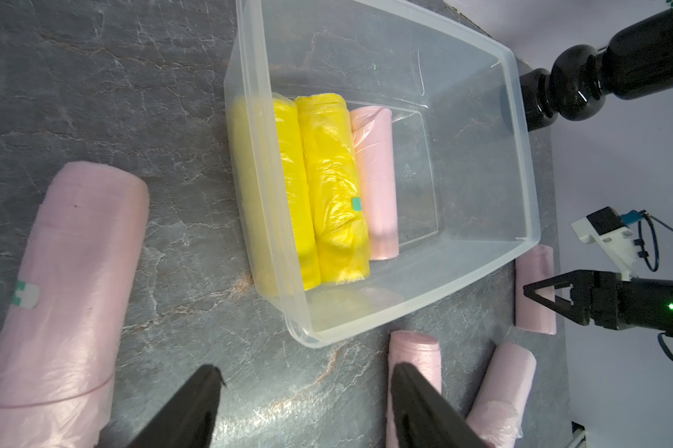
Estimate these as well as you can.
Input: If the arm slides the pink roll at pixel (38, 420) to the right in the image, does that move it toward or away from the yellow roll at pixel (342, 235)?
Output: Toward.
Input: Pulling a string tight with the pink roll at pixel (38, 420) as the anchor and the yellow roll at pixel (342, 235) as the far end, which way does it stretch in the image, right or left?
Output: Right.
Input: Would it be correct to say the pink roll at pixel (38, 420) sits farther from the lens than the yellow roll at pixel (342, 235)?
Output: No.
